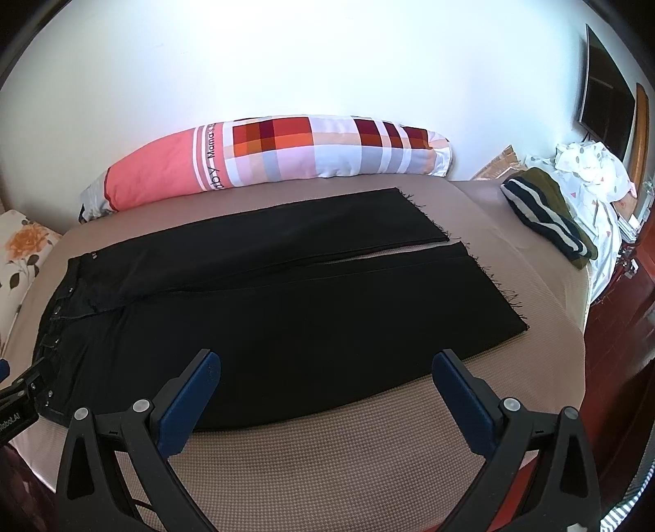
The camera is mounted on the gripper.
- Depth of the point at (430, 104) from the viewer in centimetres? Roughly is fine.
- approx. 53 centimetres
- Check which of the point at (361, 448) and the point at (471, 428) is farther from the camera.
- the point at (361, 448)
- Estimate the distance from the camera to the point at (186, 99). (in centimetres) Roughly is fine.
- approx. 43 centimetres
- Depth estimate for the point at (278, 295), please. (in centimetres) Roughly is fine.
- approx. 31 centimetres
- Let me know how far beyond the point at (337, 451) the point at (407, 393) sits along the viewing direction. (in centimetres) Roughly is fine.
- approx. 4 centimetres
